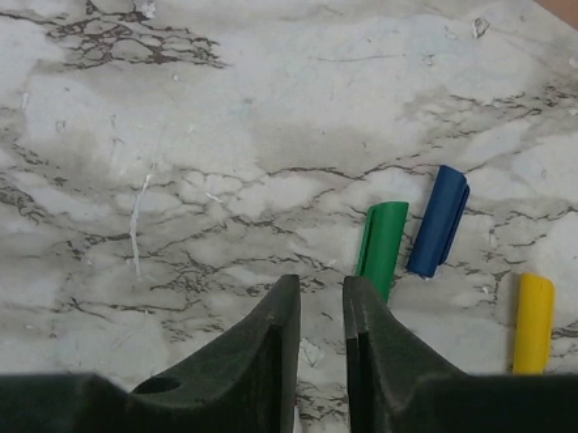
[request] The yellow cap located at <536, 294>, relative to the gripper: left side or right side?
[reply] With the gripper as reference, the yellow cap located at <536, 294> sits to the right.
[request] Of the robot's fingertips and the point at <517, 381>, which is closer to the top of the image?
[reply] The robot's fingertips are closer to the top edge than the point at <517, 381>.
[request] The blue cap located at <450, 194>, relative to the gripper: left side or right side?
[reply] With the gripper as reference, the blue cap located at <450, 194> sits to the right.
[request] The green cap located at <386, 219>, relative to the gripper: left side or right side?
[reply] With the gripper as reference, the green cap located at <386, 219> sits to the right.
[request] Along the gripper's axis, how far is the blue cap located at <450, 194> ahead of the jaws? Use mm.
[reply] Along the gripper's pointing direction, the blue cap located at <450, 194> lies ahead of the fingertips by 49 mm.
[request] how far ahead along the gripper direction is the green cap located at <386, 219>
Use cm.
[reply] In the pointing direction, the distance still to close between the jaws and the green cap located at <386, 219> is 4.2 cm.
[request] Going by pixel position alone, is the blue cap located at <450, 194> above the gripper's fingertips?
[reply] Yes.
